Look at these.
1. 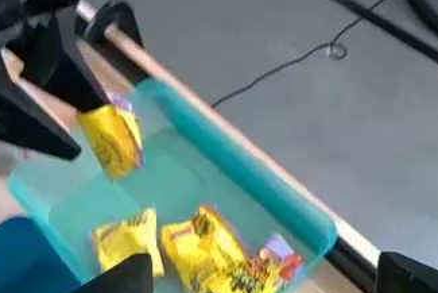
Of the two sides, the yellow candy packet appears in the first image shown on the left.
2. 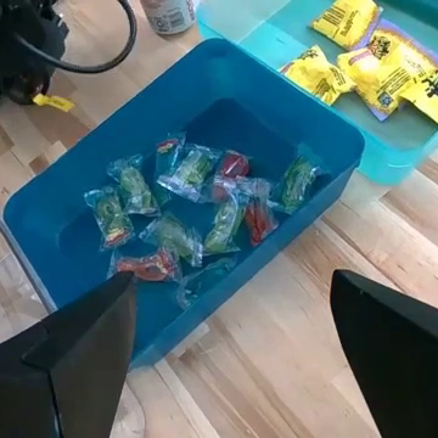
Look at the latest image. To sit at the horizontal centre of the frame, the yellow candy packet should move left.
